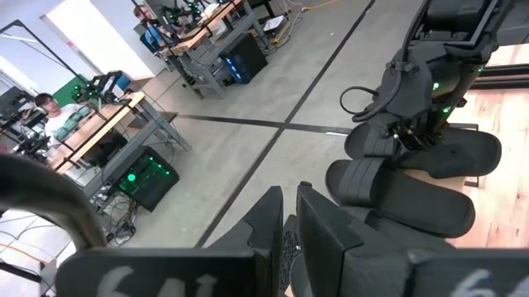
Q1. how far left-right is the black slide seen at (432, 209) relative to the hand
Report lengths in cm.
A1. 24.7 cm to the right or so.

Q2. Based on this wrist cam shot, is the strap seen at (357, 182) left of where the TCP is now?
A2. No.

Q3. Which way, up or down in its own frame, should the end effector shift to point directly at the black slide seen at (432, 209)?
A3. Go down.

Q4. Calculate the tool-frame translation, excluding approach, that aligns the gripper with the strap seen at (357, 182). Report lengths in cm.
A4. You'd move 15.2 cm to the right and 16.2 cm down.

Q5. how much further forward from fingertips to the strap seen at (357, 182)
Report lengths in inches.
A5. 13.2 in in the pointing direction.

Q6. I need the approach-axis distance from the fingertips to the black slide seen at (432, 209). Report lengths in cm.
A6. Close to 26.1 cm.

